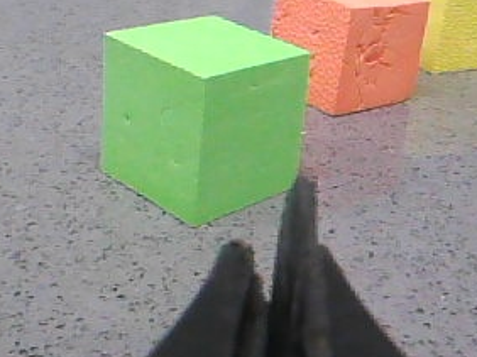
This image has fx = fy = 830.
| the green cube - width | 8.1 cm |
